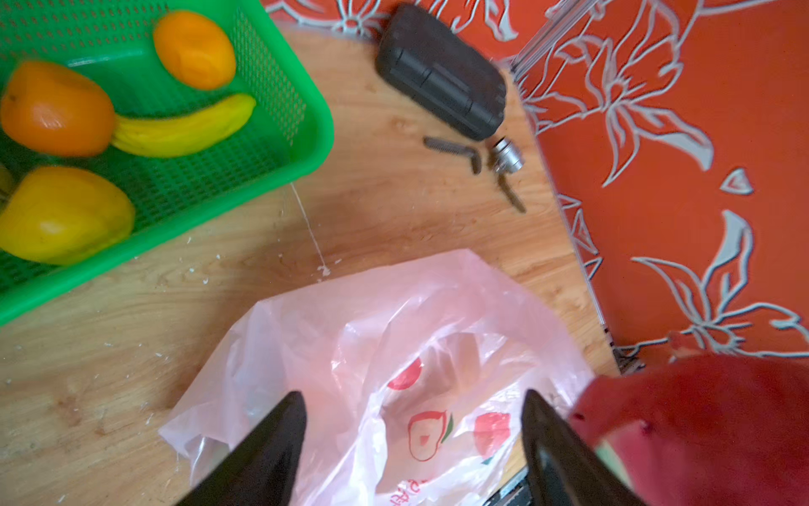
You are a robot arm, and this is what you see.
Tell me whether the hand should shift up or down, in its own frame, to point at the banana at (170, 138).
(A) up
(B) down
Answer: (A) up
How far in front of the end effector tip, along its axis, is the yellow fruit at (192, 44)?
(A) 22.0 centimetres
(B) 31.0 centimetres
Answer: (B) 31.0 centimetres
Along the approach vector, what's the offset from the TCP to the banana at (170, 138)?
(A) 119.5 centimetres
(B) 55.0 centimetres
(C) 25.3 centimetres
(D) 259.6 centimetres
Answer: (C) 25.3 centimetres
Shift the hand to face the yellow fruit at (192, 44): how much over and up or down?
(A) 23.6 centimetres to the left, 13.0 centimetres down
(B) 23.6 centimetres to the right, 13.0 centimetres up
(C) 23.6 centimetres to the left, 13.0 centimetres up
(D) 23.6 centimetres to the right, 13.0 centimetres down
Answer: (C) 23.6 centimetres to the left, 13.0 centimetres up
